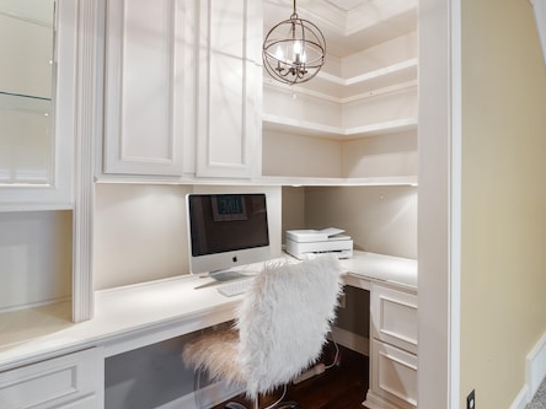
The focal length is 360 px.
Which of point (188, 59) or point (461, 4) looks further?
point (188, 59)

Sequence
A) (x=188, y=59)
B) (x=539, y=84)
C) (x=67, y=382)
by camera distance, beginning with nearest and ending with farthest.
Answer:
(x=67, y=382)
(x=188, y=59)
(x=539, y=84)

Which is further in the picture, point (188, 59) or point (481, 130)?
point (188, 59)

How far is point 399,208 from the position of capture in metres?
2.54

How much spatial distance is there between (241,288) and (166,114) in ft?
2.95

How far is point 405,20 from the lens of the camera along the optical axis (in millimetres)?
2316

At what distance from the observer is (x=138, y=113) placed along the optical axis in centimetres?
162

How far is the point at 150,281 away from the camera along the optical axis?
1.97 metres

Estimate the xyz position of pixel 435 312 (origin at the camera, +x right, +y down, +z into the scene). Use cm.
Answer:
(59, 39, 125)

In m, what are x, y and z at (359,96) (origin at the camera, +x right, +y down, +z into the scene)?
(0.67, -0.83, 2.77)

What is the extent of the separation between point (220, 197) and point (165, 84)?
643mm

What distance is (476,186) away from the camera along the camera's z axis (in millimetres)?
1399

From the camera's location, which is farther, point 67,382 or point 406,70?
point 406,70

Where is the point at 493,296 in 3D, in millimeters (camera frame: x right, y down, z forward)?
(1001, 418, 1533)

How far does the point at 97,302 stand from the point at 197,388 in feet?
2.69

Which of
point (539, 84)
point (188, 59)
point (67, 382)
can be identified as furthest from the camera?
point (539, 84)

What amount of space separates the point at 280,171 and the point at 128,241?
120cm

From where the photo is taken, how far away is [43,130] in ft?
4.50

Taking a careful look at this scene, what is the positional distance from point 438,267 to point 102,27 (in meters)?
1.58

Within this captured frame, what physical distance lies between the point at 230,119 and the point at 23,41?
87 centimetres

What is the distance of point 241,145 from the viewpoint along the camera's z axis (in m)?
1.98

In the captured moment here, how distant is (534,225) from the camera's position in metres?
2.00

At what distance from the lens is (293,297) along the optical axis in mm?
1508
